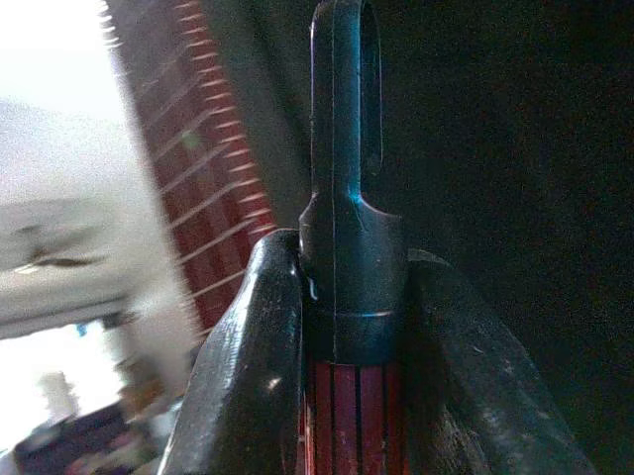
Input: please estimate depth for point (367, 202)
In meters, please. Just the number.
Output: 0.071
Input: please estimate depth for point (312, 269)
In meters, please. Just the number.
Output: 0.073
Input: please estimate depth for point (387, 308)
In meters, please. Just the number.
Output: 0.071
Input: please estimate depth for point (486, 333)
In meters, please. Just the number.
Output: 0.061
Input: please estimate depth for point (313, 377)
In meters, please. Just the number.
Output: 0.076
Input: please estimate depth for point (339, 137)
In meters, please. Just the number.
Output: 0.070
